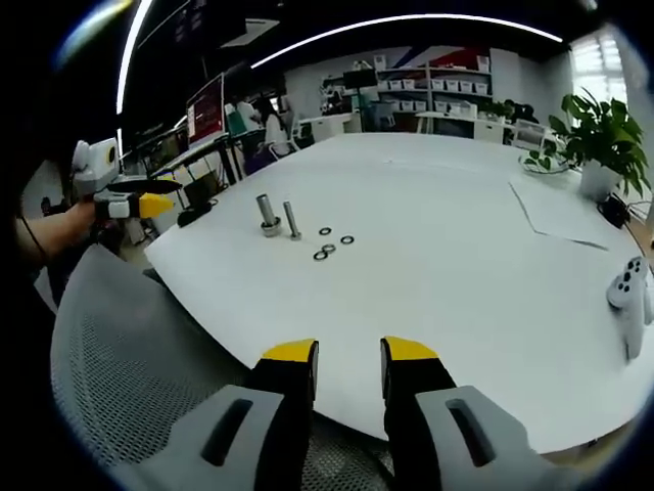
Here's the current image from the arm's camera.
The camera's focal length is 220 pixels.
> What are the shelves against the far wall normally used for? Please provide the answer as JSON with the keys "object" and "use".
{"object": "shelves", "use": "storing and organising items"}
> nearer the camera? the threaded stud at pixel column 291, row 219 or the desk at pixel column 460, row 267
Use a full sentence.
Of the threaded stud at pixel column 291, row 219 and the desk at pixel column 460, row 267, the one in front from the camera's view is the desk.
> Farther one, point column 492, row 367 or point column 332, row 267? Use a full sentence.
Measured from the camera, the farther of point column 492, row 367 and point column 332, row 267 is point column 332, row 267.
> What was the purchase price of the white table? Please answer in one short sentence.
The purchase price of the table cannot be determined from the photo.
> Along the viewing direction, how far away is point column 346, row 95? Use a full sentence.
Point column 346, row 95 is at a depth of 3945 millimeters.
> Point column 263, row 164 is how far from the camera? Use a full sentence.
From the lens, point column 263, row 164 is about 2257 millimeters away.
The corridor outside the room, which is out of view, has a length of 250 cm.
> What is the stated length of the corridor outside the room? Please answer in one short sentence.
The stated length of the corridor is 250 cm.
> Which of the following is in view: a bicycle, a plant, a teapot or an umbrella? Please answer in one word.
Plant
